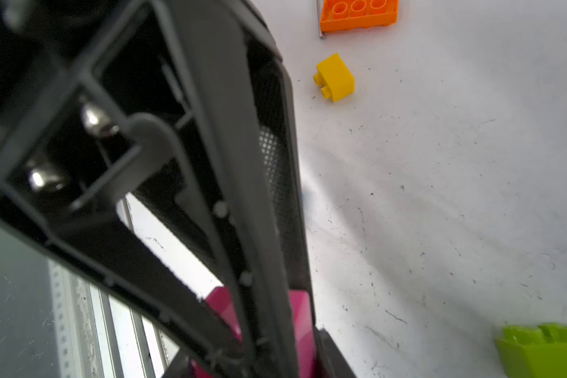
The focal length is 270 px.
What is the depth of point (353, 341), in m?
0.17
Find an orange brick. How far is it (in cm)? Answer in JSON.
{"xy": [361, 8], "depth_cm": 24.9}
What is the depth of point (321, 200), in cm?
21.0
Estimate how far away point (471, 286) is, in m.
0.16
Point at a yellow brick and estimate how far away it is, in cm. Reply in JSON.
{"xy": [334, 78], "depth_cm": 22.4}
